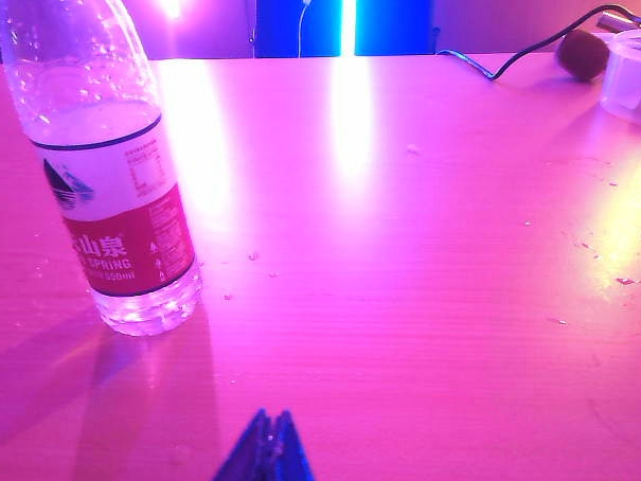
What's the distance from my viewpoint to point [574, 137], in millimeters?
527 mm

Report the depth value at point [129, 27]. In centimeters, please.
22.7 cm

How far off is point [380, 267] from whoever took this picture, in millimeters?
350 mm

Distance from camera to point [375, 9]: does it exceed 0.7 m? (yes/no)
Yes

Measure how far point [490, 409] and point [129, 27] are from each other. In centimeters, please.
25.8 cm

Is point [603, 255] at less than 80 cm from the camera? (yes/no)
Yes

